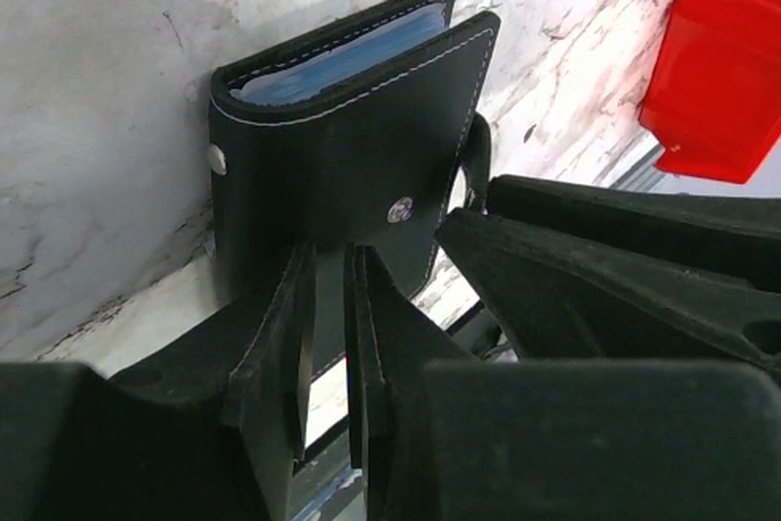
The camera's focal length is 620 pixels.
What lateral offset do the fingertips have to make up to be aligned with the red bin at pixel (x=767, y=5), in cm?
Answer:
20.3 cm right.
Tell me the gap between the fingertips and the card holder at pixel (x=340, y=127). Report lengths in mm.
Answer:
39 mm.
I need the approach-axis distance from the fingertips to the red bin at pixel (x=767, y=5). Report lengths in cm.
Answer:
17.2 cm.
